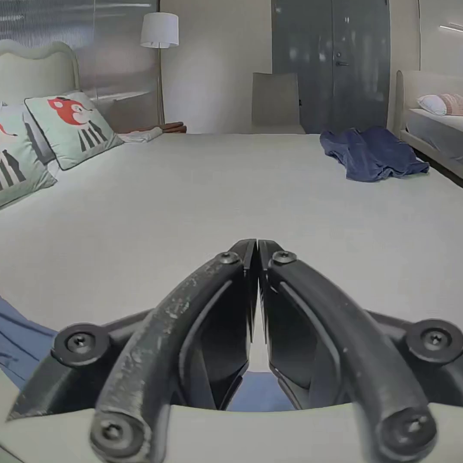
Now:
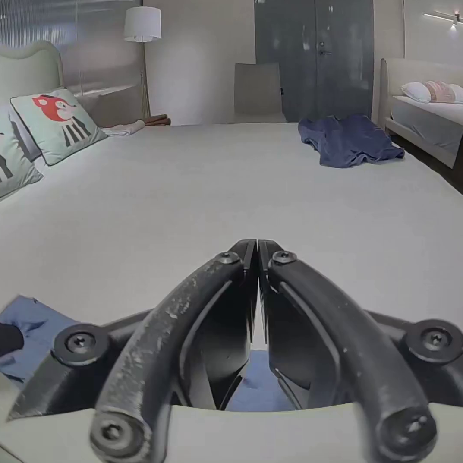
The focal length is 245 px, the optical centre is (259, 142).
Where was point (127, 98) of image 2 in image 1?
[142, 104]
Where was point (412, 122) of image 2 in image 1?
[428, 135]
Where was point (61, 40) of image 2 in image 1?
[77, 43]
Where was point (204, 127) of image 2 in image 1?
[224, 137]
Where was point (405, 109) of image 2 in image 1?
[421, 122]
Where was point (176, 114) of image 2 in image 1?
[192, 122]
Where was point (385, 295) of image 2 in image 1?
[424, 313]
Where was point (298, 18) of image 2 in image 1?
[315, 28]
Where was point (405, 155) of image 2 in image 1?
[430, 170]
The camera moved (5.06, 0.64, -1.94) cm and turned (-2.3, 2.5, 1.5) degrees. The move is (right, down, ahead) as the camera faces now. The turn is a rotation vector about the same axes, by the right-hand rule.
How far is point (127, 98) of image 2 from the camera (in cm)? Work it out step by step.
Match in image 1: (142, 104)
Lens distortion: too large to triangulate
Depth ≈ 234.0 cm
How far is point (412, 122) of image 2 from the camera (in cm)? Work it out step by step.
Match in image 1: (428, 135)
Lens distortion: too large to triangulate
Depth ≈ 211.9 cm
